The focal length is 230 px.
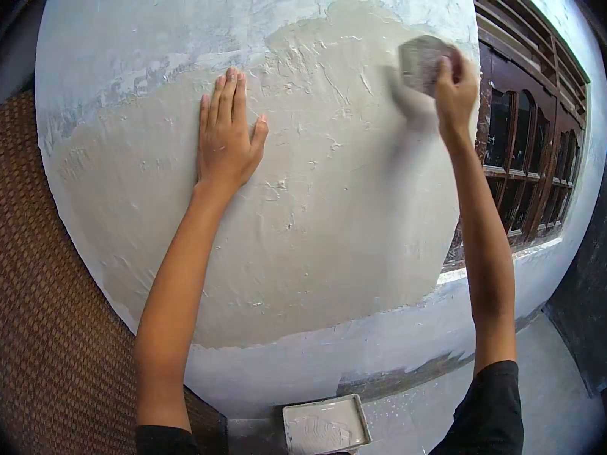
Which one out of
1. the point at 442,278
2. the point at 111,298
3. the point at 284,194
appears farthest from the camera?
the point at 442,278

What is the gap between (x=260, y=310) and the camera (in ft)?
1.675

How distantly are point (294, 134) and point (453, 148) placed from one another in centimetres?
22.7

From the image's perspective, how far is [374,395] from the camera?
3.686 ft

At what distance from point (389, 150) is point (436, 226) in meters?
0.212

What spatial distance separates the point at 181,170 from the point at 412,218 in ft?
1.417

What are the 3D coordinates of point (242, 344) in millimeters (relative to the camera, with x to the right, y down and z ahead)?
(-174, 332, 588)

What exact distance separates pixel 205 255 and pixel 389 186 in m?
0.321

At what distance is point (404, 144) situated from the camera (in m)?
0.351

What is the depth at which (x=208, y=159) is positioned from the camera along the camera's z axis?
0.906 feet

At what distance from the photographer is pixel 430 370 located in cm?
105.3

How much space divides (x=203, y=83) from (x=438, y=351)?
4.257 feet

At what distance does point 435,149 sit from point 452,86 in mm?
152

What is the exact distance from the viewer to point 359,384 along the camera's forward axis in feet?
3.022

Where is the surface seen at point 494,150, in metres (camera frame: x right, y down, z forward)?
(0.496, -0.203, 0.426)

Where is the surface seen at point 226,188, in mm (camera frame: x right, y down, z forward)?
(-96, -50, 281)

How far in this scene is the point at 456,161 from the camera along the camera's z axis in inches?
10.18

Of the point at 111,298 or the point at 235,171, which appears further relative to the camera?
the point at 111,298

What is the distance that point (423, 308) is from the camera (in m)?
0.616

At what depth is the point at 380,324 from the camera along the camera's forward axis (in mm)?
619

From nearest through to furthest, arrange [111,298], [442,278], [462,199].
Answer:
[462,199]
[111,298]
[442,278]

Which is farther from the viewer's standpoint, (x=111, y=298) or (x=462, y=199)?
(x=111, y=298)
